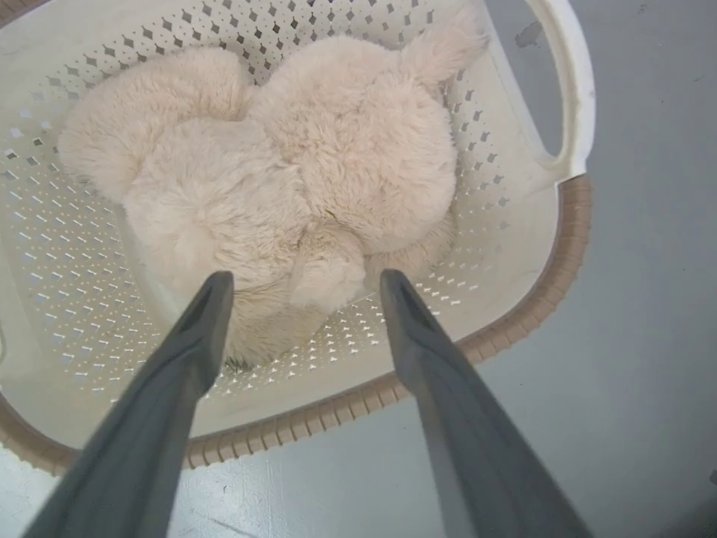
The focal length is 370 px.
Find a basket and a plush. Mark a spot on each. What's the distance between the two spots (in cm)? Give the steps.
Basket: pixel (67, 298), depth ≈ 22.6 cm
Plush: pixel (278, 186), depth ≈ 19.5 cm
Gap across the image ≈ 14.9 cm
Depth gap = 22.6 − 19.5 = 3.1 cm
Total distance = √(gap across the image² + depth gap²) = √(14.9² + 3.1²) = 15.2 cm
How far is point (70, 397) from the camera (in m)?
0.191
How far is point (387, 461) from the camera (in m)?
0.315
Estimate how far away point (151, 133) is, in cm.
20.7
